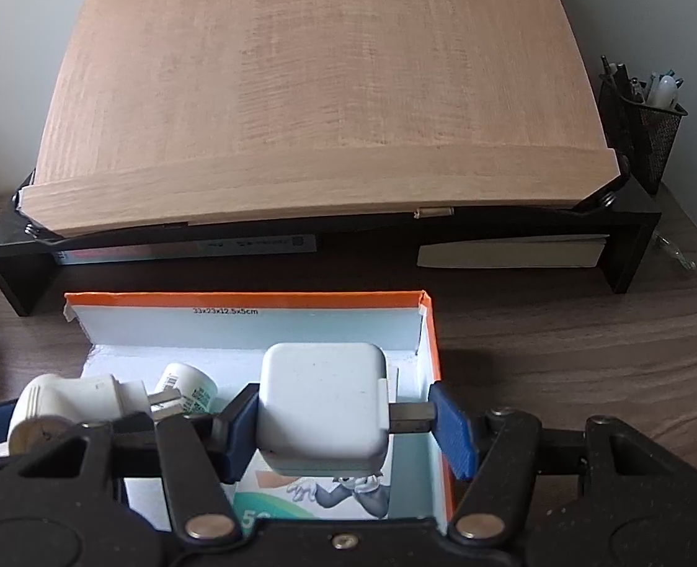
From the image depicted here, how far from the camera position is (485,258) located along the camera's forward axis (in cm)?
31.2

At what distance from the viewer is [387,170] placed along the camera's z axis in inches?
9.40

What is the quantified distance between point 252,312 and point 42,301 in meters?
0.21

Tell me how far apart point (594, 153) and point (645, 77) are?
0.881ft

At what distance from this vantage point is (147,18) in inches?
11.08

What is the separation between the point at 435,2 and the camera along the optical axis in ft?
0.90

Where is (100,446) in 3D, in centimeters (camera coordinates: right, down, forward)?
(-4.7, 3.1, 7.5)

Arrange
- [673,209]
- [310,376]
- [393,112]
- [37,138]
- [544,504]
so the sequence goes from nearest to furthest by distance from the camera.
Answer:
[310,376] < [544,504] < [393,112] < [673,209] < [37,138]

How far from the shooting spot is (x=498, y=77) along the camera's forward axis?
10.39 inches

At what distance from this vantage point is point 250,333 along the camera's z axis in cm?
26.8

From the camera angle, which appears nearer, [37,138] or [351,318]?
[351,318]

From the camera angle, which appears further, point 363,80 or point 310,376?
point 363,80

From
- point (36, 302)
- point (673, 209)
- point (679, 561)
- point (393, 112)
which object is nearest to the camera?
point (679, 561)

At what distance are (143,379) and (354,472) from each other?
19.1 cm

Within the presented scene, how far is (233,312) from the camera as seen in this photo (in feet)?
0.85

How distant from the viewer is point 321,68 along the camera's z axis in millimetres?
267

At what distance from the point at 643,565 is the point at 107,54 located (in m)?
0.38

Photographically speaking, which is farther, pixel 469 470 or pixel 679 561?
pixel 469 470

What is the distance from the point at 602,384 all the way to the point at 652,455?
0.685 feet

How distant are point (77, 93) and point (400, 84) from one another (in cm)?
22.7

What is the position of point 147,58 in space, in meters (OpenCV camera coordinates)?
(-0.139, -0.157, 0.274)

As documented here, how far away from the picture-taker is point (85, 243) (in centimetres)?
25.5

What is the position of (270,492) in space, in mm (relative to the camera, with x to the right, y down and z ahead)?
(-34, 91, 185)
